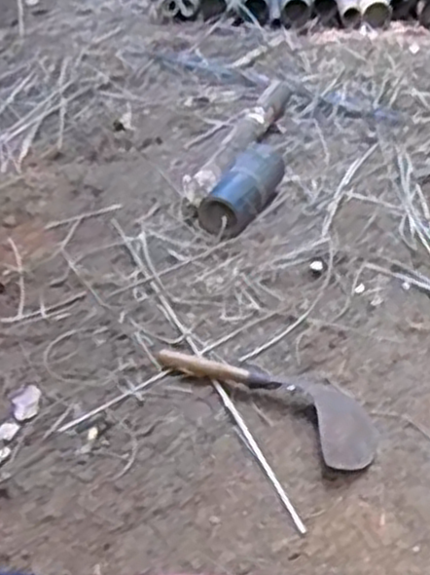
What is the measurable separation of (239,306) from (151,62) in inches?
50.85

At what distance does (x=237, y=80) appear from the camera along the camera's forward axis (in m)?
2.324

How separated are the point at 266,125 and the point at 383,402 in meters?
1.022

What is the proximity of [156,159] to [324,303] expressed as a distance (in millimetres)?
759

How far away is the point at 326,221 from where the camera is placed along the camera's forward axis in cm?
160.4

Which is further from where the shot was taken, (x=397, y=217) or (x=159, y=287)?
(x=397, y=217)

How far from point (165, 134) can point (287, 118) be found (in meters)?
0.313

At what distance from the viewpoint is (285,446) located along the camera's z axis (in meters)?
1.092

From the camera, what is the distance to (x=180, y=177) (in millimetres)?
1807

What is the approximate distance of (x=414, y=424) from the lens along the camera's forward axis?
110.0 cm

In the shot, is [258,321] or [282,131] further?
[282,131]

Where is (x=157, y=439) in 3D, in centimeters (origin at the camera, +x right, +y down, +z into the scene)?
(-8.5, 22.2, 112.5)

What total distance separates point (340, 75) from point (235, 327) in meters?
1.130

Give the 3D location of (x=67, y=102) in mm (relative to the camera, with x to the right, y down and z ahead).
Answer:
(-398, -495, 2261)

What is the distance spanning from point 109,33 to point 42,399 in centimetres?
178.2

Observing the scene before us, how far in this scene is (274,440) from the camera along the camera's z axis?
110.7 cm

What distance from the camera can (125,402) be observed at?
1.193 m

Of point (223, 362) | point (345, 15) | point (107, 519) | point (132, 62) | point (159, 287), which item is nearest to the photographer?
point (107, 519)

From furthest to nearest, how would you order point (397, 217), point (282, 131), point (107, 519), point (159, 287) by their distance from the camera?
point (282, 131) → point (397, 217) → point (159, 287) → point (107, 519)

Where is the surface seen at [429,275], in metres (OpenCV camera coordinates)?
(0.407, -0.023, 1.459)

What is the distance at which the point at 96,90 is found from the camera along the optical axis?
231.8 cm

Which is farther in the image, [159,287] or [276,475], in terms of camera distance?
[159,287]

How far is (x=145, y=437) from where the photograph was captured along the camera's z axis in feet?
3.703
